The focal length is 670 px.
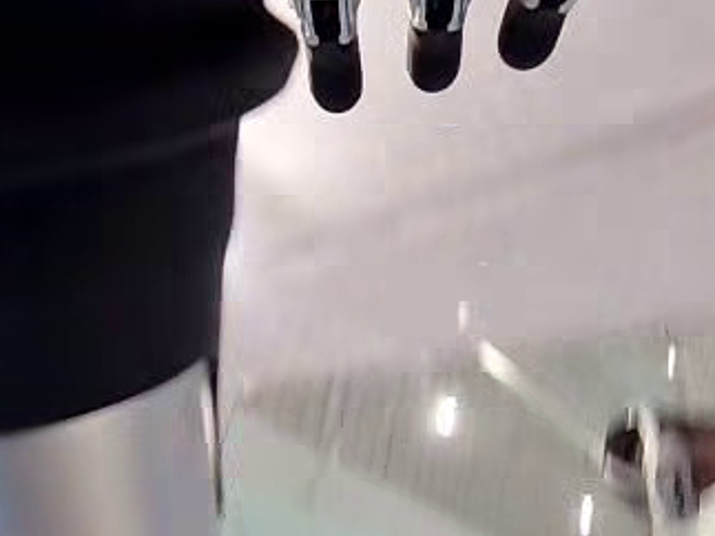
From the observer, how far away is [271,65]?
0.063 metres

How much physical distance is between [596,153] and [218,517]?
26.14 inches

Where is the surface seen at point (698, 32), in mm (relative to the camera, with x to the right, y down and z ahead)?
(348, -241, 673)

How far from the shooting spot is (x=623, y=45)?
741mm

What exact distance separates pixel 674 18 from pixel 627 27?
55mm

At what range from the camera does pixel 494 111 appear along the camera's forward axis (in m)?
0.831

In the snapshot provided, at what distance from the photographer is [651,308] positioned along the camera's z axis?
0.566 meters

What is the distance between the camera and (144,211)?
61mm

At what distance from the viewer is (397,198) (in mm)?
884

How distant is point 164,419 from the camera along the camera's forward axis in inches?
2.96

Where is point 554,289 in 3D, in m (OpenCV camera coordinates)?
(0.192, 0.020, 0.649)

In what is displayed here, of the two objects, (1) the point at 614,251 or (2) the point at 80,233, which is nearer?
(2) the point at 80,233

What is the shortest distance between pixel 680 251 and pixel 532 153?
0.767 feet

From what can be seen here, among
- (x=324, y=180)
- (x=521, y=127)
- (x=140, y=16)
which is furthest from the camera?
(x=324, y=180)

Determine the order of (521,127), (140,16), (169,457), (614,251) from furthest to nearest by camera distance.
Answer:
(521,127), (614,251), (169,457), (140,16)

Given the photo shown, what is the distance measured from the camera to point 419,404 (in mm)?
695

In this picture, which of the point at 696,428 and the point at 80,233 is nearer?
the point at 80,233

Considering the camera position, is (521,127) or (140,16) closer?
(140,16)

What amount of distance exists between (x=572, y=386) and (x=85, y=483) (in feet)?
1.865

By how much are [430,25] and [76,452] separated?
154 millimetres

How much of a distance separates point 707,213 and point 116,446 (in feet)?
1.966

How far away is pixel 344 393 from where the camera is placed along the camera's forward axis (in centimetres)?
77.2

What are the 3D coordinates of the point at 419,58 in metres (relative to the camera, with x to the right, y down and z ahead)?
(0.019, -0.063, 0.200)
